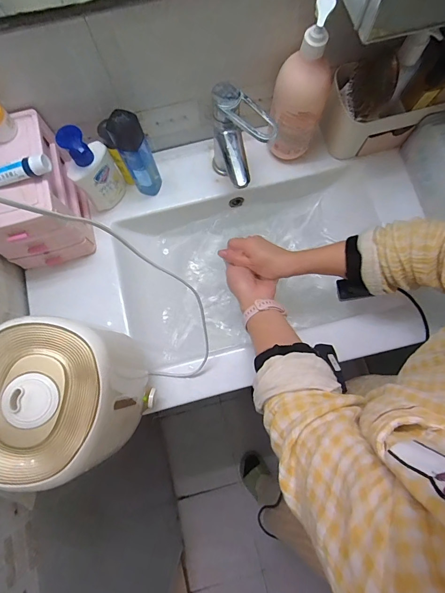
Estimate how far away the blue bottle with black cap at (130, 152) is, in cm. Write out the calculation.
Endpoints: (115, 109), (153, 196)
Physical size: about 15.2 cm
Size in pixels = sqrt((153 - 115)^2 + (196 - 109)^2) = 95 px
Focal length: about 330 px
Distance from the camera = focal length * physical size / size in pixels = 330 * 15.2 / 95 = 52.8 cm
